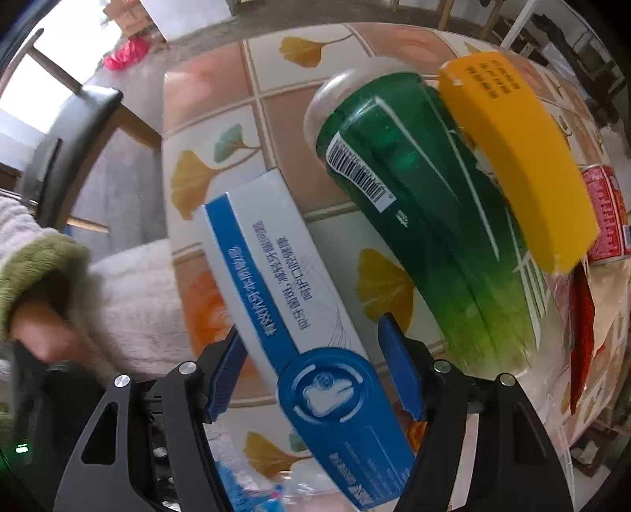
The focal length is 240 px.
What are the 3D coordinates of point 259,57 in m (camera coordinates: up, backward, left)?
(0.164, -0.141, 0.043)

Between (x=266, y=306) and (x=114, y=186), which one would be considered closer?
(x=266, y=306)

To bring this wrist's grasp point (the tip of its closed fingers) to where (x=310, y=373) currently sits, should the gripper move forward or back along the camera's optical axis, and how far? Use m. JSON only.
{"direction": "back", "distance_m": 0.036}

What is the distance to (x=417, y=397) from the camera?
6.9 centimetres

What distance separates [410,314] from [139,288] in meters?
0.796

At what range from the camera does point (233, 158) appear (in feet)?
0.453

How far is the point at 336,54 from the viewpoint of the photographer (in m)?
0.139

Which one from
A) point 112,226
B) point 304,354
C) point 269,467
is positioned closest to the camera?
point 304,354

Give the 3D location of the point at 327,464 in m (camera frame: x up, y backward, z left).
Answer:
(-0.099, -0.088, -0.007)

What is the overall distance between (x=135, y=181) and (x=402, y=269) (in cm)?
94.1

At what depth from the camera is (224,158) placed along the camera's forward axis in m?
0.138

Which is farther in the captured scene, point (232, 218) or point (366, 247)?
point (366, 247)

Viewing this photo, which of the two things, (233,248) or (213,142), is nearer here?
(233,248)

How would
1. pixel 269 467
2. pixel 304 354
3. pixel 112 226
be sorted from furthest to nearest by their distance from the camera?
pixel 112 226
pixel 269 467
pixel 304 354

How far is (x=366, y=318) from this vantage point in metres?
0.130

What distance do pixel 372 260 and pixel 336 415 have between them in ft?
0.271

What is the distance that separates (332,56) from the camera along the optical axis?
0.139m

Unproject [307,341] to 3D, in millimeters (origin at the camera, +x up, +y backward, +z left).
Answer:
(-32, -95, 2)

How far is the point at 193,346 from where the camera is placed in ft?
0.432

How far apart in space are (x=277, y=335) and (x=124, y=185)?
0.969 meters

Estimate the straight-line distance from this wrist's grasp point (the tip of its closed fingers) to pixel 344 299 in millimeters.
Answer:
22

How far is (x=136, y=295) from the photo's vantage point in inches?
24.99

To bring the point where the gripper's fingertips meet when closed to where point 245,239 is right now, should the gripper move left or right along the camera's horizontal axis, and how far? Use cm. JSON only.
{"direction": "left", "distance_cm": 2.9}

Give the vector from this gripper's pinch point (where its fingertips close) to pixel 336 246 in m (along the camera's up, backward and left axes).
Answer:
(0.045, -0.004, -0.012)

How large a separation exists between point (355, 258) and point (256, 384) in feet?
0.306

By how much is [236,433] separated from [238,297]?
10.5 cm

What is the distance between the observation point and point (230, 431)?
0.126 meters
